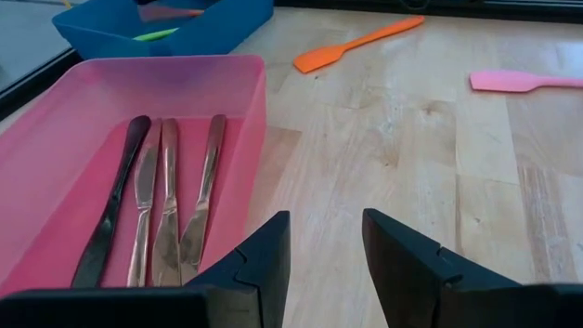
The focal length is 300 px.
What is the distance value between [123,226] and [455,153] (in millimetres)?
286

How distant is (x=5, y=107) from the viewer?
0.357m

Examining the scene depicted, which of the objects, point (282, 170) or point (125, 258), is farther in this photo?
point (282, 170)

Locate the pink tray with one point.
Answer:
(247, 99)

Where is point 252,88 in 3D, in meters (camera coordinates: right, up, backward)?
(-0.038, 0.072, -0.289)

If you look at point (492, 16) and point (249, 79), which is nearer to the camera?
point (249, 79)

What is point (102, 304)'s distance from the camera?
3.6 centimetres

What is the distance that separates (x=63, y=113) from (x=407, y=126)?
318 millimetres

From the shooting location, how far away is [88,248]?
228 mm

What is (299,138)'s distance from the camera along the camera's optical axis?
291 millimetres

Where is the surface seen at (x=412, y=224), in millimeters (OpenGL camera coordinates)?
(90, -45, -220)

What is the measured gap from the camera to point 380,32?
0.409m

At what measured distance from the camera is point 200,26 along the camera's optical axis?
35.3 cm

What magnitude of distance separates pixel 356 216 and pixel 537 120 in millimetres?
205

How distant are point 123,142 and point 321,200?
21.4 centimetres

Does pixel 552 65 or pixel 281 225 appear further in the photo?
pixel 552 65

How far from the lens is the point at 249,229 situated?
23.2 cm

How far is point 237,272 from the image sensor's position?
6.3cm
